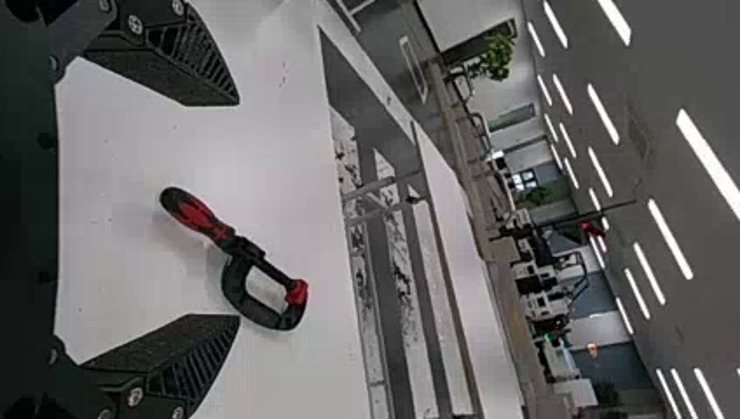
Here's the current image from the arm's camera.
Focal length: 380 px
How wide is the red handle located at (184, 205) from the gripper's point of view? 24 mm
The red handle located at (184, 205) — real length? 70 mm
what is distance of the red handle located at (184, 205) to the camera 326 mm
